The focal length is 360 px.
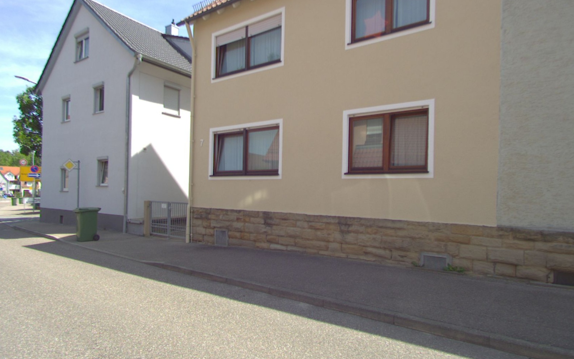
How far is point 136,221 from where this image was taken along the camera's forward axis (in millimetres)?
13328

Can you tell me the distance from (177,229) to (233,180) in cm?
523

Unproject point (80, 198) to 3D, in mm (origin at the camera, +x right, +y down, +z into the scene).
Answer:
(-8982, 793, 15144)

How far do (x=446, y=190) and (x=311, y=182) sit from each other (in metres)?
2.90

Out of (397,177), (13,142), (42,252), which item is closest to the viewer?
(397,177)

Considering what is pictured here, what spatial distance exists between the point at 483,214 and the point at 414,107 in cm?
230

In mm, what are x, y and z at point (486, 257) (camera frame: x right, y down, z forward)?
(3403, 1297, 6359)

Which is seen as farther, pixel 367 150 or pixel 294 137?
pixel 294 137

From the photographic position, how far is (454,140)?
681cm

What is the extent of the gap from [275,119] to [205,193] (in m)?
3.14

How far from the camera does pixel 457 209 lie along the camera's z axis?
6.74 m

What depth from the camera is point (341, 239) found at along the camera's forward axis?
7.92 metres

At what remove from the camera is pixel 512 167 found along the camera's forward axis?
20.6 feet

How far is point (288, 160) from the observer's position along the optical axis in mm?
8940

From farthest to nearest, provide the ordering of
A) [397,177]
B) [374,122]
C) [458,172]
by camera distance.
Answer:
1. [374,122]
2. [397,177]
3. [458,172]

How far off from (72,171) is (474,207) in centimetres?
1490

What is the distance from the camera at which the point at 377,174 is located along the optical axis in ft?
25.3

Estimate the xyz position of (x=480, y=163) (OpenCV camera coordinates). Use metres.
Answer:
(3.40, -0.26, 6.54)

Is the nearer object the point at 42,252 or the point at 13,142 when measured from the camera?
the point at 42,252

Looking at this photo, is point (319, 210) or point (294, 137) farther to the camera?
point (294, 137)

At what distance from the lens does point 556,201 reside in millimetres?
5938

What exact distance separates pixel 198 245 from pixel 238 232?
5.89 feet

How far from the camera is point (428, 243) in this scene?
690 cm
